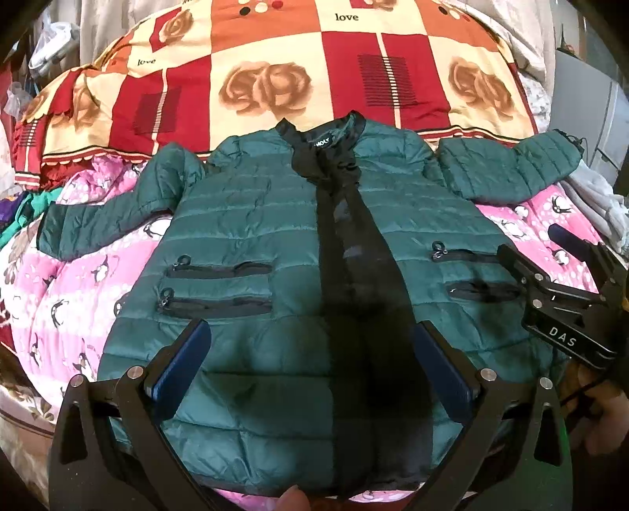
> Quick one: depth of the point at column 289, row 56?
15.6 in
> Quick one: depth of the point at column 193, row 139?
17.6 in
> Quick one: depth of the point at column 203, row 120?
17.3 in
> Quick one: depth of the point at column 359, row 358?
6.0 in
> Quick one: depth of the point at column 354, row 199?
11.4 in
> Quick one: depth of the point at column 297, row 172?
14.4 in
